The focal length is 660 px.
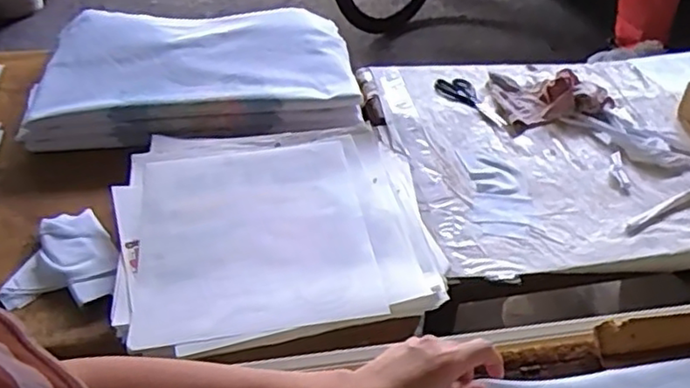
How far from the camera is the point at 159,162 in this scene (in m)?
1.021

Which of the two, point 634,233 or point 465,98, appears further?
point 465,98

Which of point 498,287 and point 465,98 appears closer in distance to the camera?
point 498,287

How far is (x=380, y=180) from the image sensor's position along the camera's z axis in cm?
98.8

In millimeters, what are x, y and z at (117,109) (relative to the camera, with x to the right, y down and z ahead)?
(-374, -138, 1078)

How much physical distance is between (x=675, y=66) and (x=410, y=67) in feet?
2.018

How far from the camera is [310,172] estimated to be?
39.64 inches

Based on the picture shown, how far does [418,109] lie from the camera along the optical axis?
131.7 centimetres

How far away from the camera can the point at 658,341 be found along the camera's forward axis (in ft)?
2.062

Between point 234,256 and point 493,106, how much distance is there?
0.675 m

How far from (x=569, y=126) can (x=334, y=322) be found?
71.4cm

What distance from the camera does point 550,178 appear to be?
1160mm

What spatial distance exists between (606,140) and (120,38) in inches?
36.89

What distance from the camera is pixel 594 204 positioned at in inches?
43.93

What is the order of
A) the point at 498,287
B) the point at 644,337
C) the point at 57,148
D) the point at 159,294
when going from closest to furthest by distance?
1. the point at 644,337
2. the point at 159,294
3. the point at 498,287
4. the point at 57,148

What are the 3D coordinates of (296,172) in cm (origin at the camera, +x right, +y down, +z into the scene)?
(-7.4, -3.3, 100.7)

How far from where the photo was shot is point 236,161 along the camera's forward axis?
3.356 feet

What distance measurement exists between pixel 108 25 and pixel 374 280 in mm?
801

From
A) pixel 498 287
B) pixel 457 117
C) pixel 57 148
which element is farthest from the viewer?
pixel 457 117

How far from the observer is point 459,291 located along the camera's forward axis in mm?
991

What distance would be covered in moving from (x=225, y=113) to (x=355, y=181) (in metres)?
0.278

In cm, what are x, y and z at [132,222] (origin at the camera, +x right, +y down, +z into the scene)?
(-30.2, 4.0, 93.0)

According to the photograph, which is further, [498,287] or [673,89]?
[673,89]
